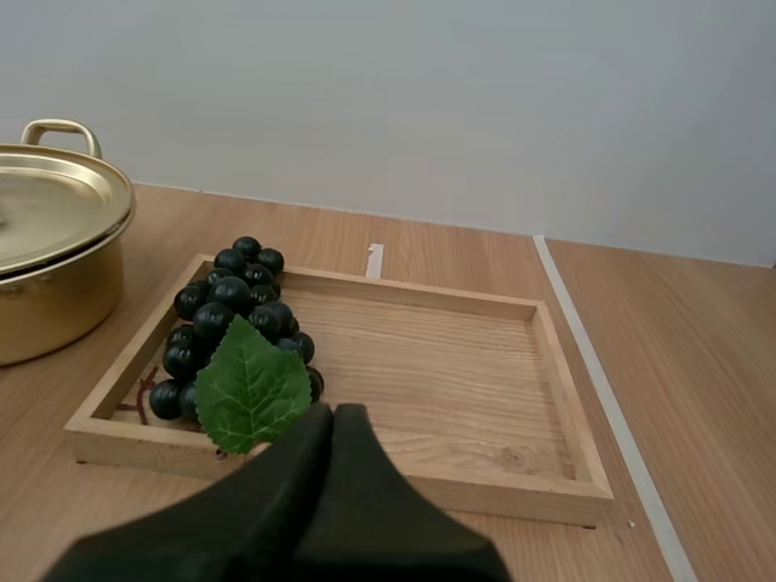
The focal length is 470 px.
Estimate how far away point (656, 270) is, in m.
0.461
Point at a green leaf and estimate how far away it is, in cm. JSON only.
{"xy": [255, 384], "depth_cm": 21.9}
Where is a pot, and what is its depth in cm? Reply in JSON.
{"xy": [66, 200], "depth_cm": 29.0}
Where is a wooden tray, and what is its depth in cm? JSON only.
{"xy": [458, 375], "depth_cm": 29.9}
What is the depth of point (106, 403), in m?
0.234
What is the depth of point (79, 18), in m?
0.390
